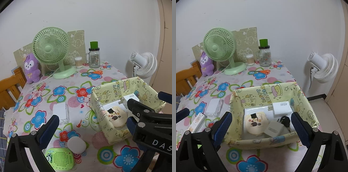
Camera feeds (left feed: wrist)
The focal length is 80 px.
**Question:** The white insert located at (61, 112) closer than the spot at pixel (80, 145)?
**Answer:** No

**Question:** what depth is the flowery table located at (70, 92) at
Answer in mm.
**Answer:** It's 380 mm away.

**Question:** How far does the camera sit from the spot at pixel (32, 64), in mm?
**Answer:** Around 474 mm.

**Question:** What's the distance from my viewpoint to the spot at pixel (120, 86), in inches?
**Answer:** Maybe 10.2 in.

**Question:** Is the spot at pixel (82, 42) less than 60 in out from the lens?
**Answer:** Yes

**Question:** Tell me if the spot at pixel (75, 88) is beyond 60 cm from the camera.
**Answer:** No

